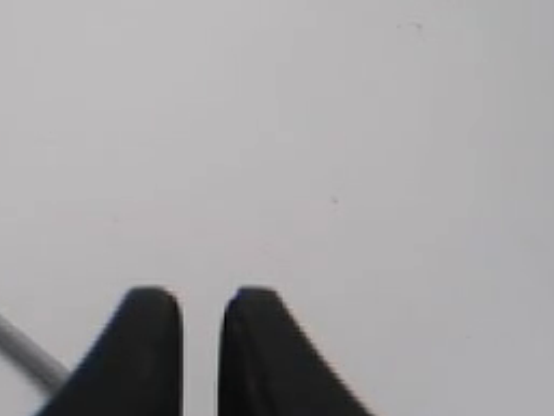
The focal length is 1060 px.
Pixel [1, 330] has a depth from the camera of 368 millimetres.
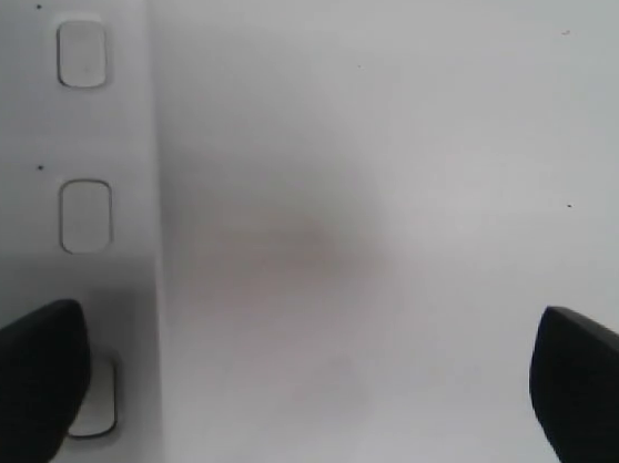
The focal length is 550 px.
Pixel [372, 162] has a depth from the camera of 173 millimetres.
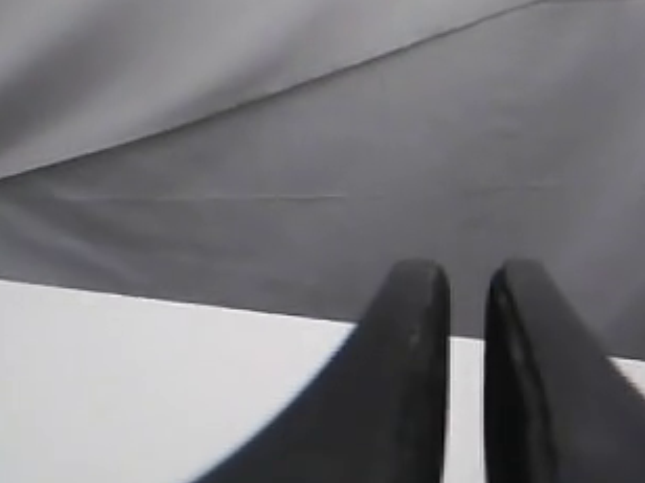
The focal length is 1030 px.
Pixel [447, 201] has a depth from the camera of 1333 millimetres.
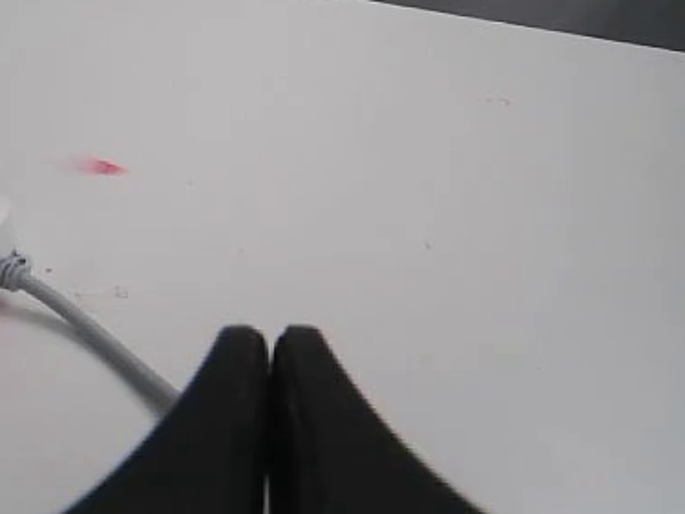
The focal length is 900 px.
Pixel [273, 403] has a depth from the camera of 100 millimetres.
